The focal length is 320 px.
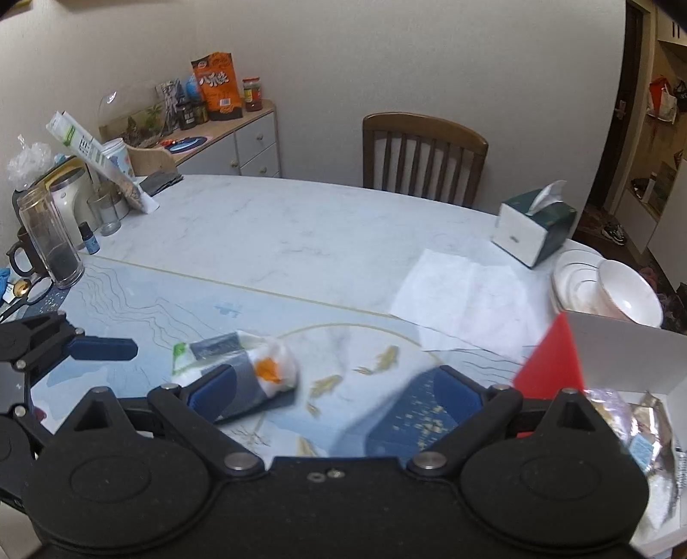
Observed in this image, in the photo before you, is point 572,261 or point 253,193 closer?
point 572,261

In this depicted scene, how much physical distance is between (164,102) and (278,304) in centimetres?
94.8

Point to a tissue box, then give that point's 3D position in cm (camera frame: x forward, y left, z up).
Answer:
(532,227), at (38.6, -27.7, 9.3)

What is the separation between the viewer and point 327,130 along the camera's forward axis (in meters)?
1.109

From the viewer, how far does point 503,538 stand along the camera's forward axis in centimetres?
3.4

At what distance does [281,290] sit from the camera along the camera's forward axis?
38.7 centimetres

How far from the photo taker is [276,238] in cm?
46.8

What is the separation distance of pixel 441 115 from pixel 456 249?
0.774 metres

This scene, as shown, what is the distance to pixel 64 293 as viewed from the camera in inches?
15.15

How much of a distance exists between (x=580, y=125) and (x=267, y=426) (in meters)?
1.284

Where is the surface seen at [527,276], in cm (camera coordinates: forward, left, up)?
(40.4, -27.7, 2.4)

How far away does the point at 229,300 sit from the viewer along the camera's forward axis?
14.80 inches

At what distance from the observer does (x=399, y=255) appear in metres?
0.435

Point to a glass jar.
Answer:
[47,241]

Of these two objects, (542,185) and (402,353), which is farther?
(542,185)

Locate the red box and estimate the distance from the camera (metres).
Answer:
(553, 361), 0.214 metres

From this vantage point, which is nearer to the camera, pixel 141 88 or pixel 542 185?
pixel 141 88

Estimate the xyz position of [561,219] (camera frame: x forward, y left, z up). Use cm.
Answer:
(39.2, -34.4, 11.3)

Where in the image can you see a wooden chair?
[424, 154]

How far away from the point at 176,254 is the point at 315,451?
359 millimetres

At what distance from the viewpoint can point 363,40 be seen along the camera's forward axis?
832 millimetres

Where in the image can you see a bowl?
(613, 292)
